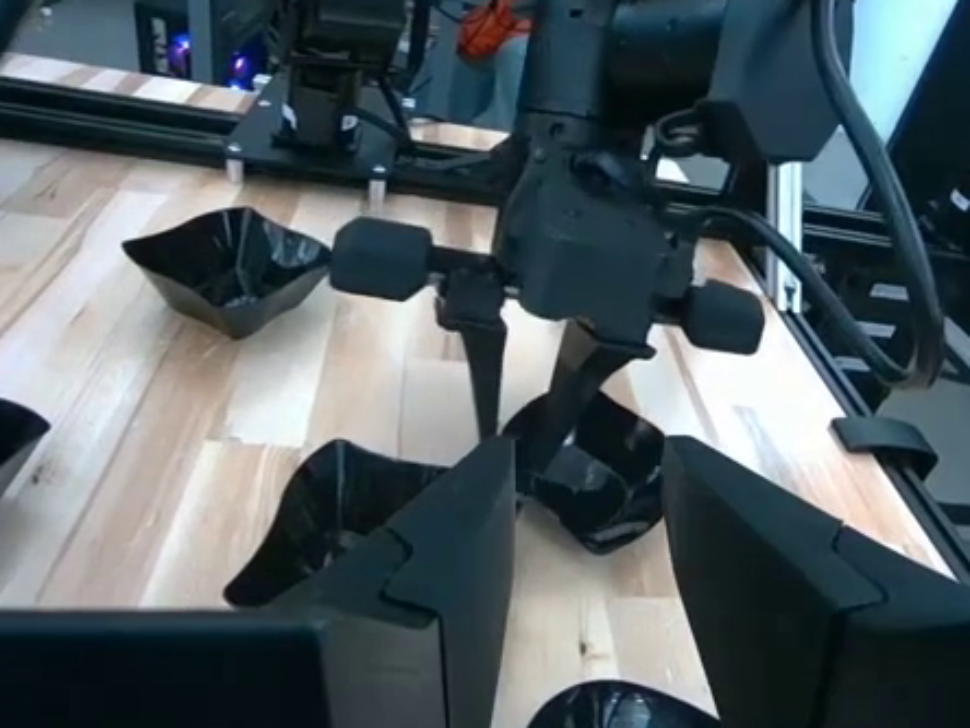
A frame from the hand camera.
Find the distance between the thin black leaf-shaped plate near [234, 267] and the camera. (Unit: inches)
16.3 in.

Is the thin black leaf-shaped plate near [234, 267] more than 5 in in width? (Y/N)
N.

